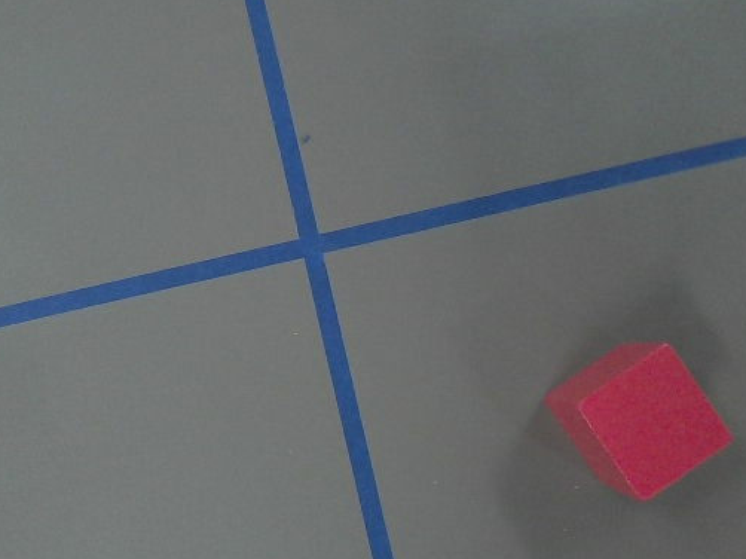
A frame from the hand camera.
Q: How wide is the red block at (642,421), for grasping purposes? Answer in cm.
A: 6.0 centimeters
